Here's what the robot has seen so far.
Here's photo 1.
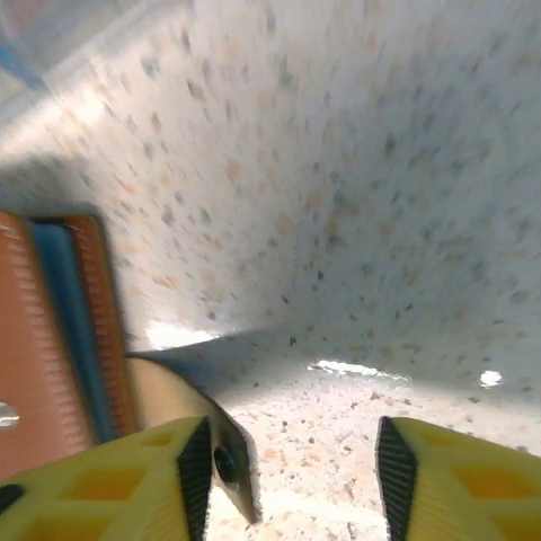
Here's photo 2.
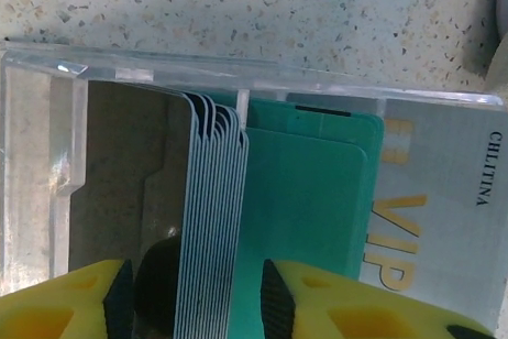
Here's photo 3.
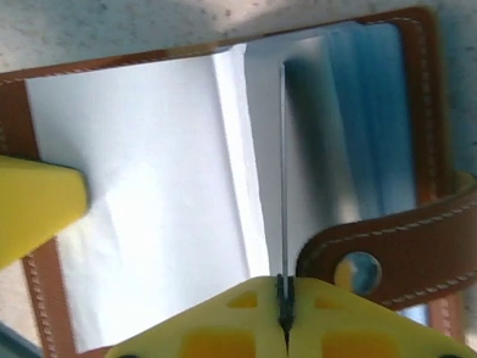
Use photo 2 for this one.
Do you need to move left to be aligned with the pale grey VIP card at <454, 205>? No.
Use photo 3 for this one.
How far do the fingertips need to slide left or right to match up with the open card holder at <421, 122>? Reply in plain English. Estimate: 32 millimetres right.
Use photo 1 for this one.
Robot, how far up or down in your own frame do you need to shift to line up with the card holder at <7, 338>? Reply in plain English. Moving 12 millimetres up aligns it.
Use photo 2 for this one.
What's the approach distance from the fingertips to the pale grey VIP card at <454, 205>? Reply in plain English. Estimated 14 millimetres.
